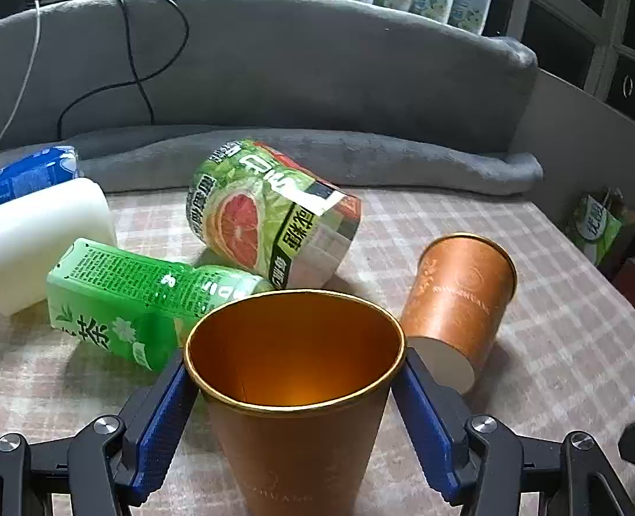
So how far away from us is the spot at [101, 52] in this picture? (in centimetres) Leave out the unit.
25.6

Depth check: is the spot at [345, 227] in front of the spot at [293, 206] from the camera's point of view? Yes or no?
No

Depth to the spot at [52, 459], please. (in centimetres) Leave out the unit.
5.8

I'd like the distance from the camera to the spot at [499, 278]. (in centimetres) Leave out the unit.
19.6

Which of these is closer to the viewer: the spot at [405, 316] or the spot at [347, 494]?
spot at [347, 494]

